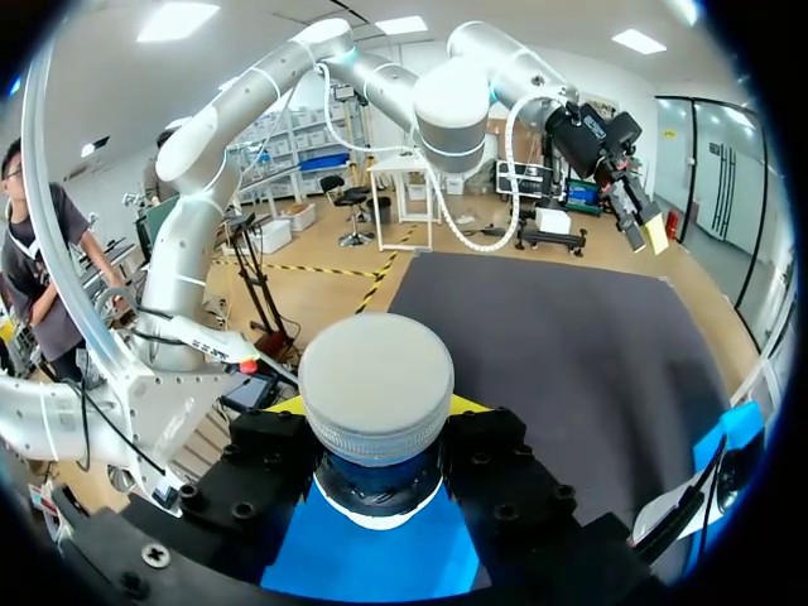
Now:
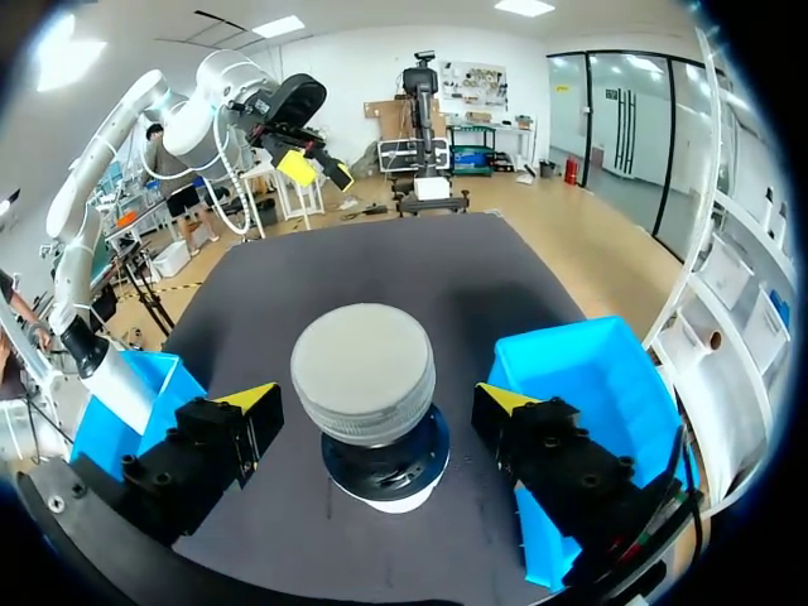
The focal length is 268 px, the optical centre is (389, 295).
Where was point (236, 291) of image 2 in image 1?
[466, 320]
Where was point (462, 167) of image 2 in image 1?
[574, 202]
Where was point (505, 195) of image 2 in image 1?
[612, 239]
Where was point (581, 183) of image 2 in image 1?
[679, 239]
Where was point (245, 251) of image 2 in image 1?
[448, 266]
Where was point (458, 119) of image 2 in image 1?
hidden
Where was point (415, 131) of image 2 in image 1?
[544, 159]
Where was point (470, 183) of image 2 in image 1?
[581, 221]
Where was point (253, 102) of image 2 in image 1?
[581, 116]
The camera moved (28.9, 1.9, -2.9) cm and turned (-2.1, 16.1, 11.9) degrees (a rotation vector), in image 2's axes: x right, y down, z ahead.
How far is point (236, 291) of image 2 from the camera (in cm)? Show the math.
Same point in image 1: (466, 320)
Lens distortion: too large to triangulate
Estimated depth: about 43.7 cm
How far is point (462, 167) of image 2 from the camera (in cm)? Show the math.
Same point in image 1: (574, 202)
Lens distortion: too large to triangulate
Estimated depth: about 332.9 cm
